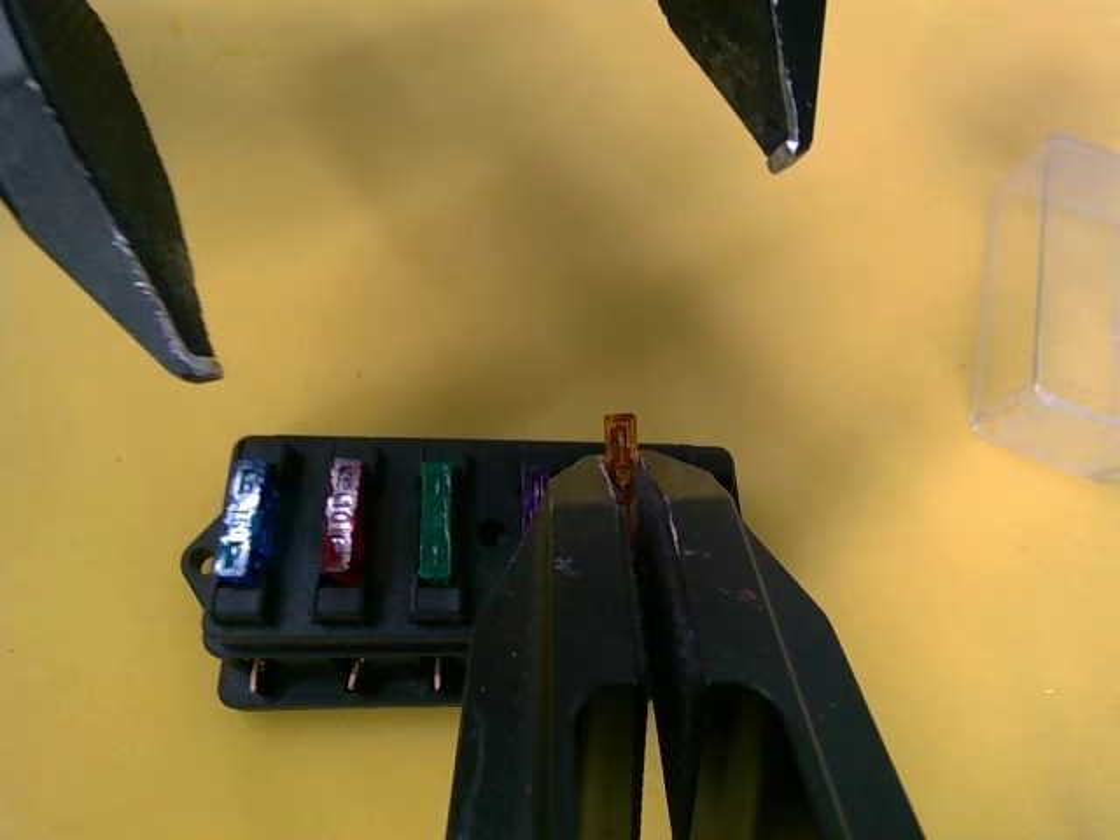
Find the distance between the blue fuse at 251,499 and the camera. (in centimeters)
approximately 11.2 cm
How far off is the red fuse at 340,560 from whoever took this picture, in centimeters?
approximately 11.2 cm
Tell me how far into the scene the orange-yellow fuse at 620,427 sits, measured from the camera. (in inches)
approximately 4.4 in
